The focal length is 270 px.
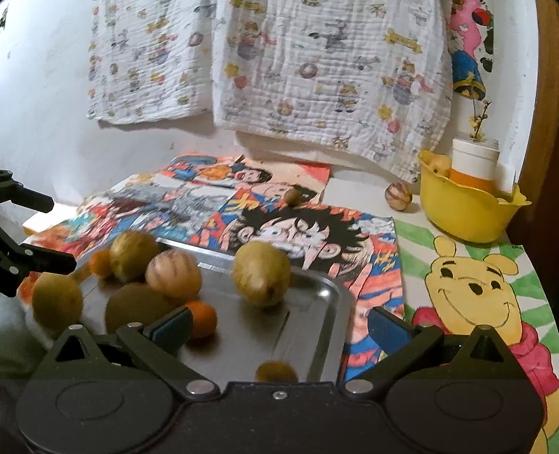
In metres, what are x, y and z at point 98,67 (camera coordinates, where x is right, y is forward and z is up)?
(-0.550, 0.582, 0.499)

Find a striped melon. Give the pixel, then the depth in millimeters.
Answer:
[173,272], 219 millimeters

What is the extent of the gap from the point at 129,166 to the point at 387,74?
74.4cm

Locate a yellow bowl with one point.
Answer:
(466, 208)

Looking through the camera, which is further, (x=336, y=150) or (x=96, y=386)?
(x=336, y=150)

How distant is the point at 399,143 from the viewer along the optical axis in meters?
0.459

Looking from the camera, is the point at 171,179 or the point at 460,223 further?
the point at 171,179

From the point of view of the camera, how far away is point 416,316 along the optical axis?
0.231 meters

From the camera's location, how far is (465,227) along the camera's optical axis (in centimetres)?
34.0

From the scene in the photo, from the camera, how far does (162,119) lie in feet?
1.997

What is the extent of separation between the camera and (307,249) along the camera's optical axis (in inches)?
13.13

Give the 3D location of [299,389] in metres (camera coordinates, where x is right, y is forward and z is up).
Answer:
(0.005, 0.054, -0.037)

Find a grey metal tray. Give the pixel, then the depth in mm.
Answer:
(324, 309), 244 mm

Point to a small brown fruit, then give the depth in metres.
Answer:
(292,195), 0.427 metres

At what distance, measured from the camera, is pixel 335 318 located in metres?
0.221

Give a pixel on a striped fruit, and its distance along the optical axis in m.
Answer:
(397, 196), 0.428 m

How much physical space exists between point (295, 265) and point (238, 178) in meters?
0.291

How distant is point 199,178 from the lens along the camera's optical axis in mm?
536

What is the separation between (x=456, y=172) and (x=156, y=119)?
0.675 meters

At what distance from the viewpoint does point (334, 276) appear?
0.292 metres

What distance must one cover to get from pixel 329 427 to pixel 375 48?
53.2 centimetres

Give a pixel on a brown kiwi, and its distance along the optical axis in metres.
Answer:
(136, 313), 0.174 metres

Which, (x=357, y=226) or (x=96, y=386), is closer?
(x=96, y=386)
